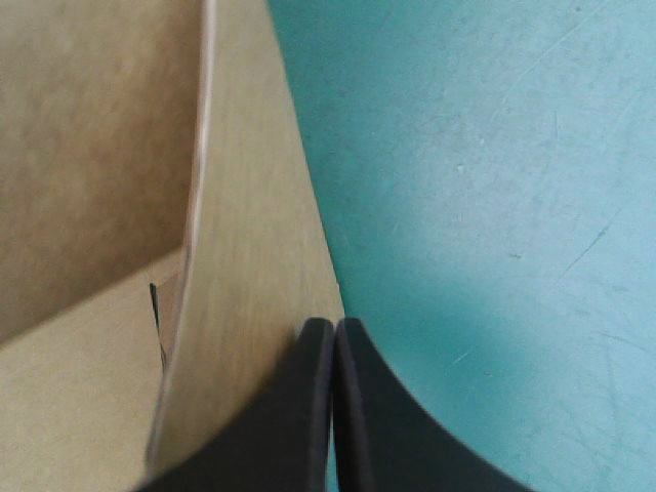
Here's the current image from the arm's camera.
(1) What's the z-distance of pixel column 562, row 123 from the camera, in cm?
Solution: 23.1 centimeters
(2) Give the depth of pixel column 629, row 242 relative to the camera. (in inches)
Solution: 8.6 inches
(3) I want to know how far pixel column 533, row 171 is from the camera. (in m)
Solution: 0.232 meters
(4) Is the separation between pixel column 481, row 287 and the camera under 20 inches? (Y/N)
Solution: Y
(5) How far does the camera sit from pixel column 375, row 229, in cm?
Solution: 24.7 centimeters
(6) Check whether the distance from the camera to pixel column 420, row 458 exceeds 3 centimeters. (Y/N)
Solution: Y
